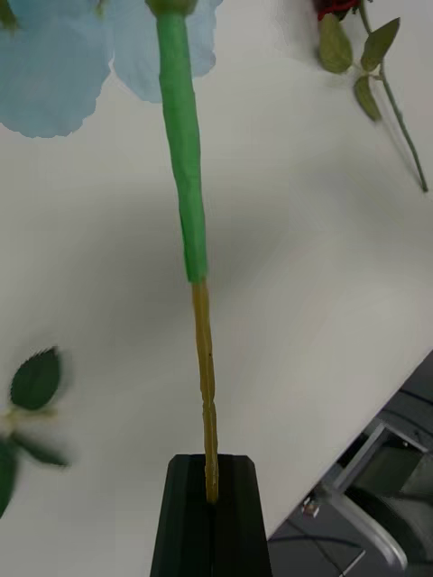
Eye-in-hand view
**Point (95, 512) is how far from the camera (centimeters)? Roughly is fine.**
27

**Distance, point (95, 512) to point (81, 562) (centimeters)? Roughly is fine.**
4

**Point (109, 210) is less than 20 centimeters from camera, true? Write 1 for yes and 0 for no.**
0

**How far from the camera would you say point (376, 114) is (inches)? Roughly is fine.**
17

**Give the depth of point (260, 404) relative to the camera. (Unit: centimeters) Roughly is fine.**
34

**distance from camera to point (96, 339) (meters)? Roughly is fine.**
0.27

